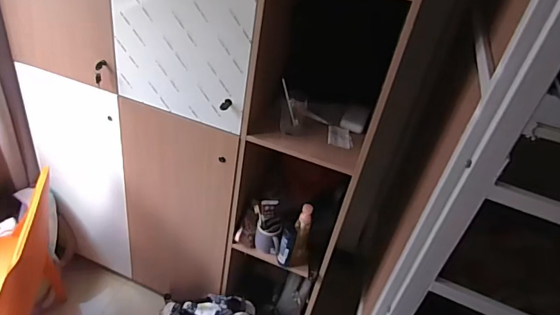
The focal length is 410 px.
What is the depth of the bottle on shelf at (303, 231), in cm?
140.1
